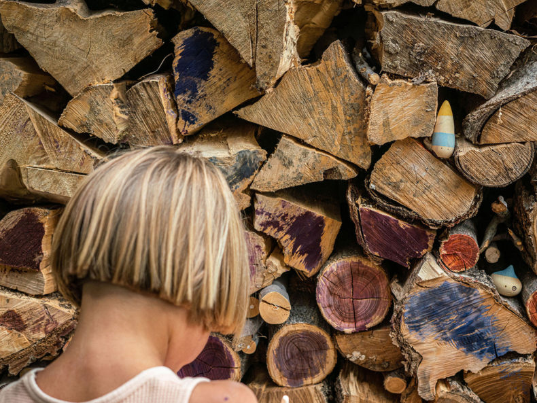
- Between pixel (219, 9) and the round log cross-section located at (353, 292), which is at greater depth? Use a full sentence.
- Of pixel (219, 9) and the round log cross-section located at (353, 292), the one farther from the camera is the round log cross-section located at (353, 292).
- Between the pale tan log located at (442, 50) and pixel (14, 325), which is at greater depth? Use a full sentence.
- Of the pale tan log located at (442, 50) and pixel (14, 325), the one farther from the camera is pixel (14, 325).
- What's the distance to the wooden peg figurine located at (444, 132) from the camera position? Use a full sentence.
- The estimated depth of the wooden peg figurine located at (444, 132) from the camera is 33.4 inches.
